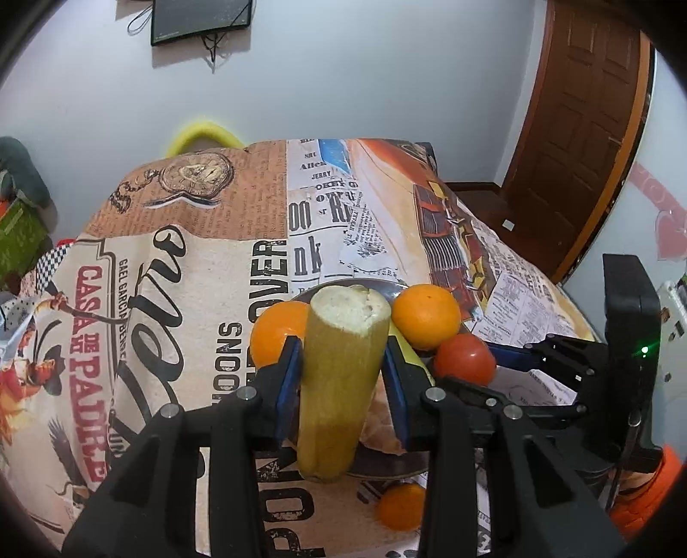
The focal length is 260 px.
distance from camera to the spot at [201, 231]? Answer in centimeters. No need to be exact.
30
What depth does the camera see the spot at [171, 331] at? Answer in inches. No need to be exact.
8
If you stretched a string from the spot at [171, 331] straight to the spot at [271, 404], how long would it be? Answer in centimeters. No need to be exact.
19
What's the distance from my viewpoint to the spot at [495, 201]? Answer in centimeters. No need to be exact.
180
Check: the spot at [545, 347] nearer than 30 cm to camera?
Yep
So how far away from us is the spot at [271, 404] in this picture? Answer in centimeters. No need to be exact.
7
